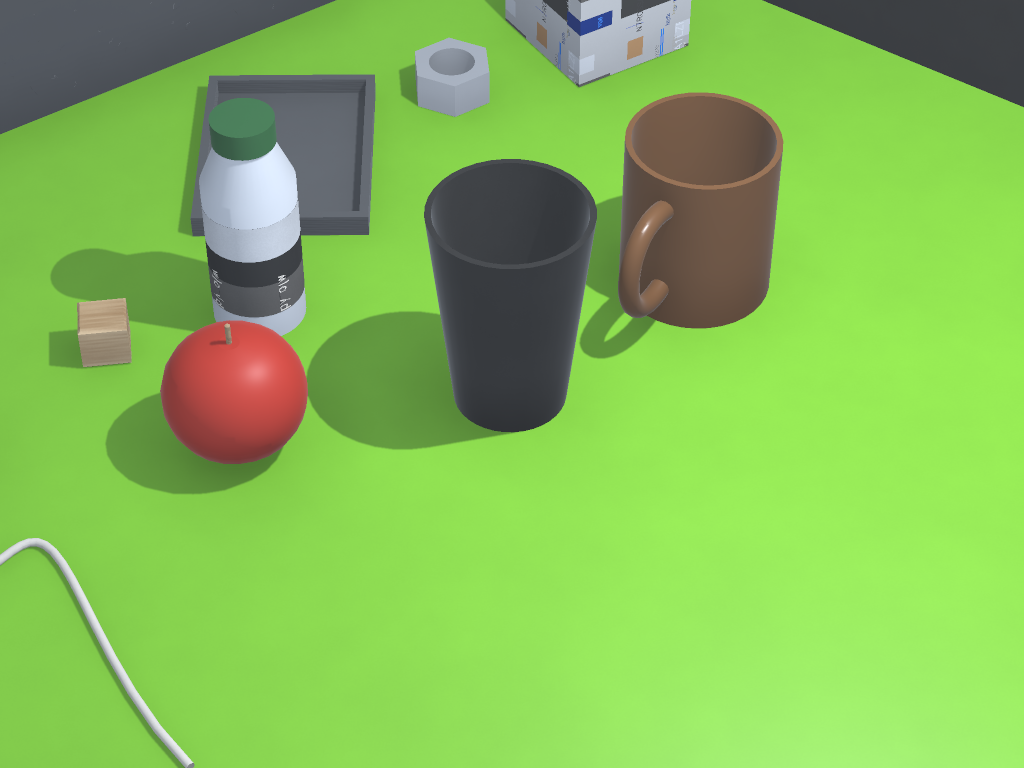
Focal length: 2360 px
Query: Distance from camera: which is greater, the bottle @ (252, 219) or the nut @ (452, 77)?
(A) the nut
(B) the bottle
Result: A
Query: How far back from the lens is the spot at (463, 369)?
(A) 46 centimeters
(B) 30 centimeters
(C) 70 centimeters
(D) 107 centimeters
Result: D
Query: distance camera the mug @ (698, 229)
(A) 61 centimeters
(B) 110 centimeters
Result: B
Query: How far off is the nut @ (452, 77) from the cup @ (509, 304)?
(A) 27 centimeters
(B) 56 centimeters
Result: A
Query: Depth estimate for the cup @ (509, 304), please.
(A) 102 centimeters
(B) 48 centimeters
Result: A
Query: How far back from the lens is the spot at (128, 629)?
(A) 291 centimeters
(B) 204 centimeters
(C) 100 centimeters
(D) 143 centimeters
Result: C
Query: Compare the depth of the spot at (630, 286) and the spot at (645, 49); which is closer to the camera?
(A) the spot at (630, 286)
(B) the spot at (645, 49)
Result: A
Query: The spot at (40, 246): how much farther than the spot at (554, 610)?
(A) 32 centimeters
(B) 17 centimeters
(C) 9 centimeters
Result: B
